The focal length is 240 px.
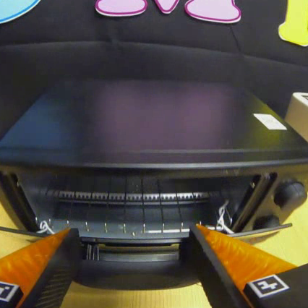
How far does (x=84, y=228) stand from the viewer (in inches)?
11.88

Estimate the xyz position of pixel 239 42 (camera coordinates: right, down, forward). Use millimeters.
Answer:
(232, -331, 533)

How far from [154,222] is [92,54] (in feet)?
1.41

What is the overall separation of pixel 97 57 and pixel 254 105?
1.242ft

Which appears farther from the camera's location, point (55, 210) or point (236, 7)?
point (236, 7)

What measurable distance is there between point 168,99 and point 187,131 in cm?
8.6

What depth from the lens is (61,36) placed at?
444mm

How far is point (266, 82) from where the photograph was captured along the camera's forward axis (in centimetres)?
62.3

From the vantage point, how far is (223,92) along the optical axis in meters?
0.33

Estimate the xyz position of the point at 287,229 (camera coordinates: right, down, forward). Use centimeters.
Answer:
(22.9, 15.1, 33.9)

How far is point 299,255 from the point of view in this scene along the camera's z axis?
0.29 meters

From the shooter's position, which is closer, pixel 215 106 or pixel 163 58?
pixel 215 106

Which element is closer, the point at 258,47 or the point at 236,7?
the point at 236,7

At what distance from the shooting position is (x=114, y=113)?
24.6cm

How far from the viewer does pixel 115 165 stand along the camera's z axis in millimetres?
174

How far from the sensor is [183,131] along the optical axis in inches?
8.74

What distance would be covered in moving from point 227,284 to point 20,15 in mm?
613
